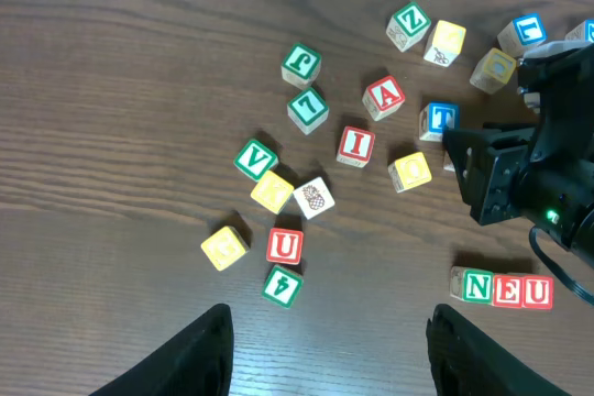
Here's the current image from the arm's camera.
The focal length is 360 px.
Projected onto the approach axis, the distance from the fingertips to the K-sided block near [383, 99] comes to 28.6 cm.
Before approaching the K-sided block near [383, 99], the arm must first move 5.4 cm to the right and 0.5 cm up.
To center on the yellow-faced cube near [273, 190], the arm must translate left.
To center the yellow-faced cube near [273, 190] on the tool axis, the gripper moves 5.1 cm to the left and 6.8 cm down.
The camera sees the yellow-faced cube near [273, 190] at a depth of 33.2 cm.
